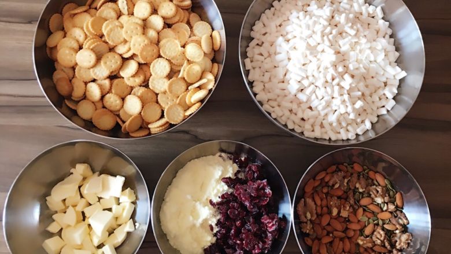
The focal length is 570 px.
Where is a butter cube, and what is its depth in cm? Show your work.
Pixel: (66, 187)
Opposite edges: (52, 198), (81, 176)
Size in the image = sqrt((81 - 52)^2 + (198 - 176)^2) = 36 px
Real size: about 4.8 cm
Distance = focal length * real size / size in the image = 570 * 4.8 / 36 = 76.0 cm
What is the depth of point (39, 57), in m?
0.756
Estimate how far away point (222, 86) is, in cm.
81.6
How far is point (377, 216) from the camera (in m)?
0.792
